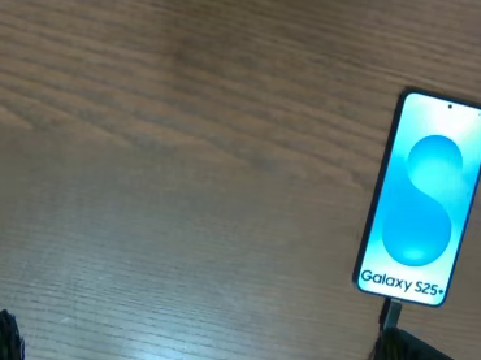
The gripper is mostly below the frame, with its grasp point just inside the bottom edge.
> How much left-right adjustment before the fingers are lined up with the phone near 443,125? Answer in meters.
right by 0.186
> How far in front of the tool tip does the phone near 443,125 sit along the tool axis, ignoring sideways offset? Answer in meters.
0.240
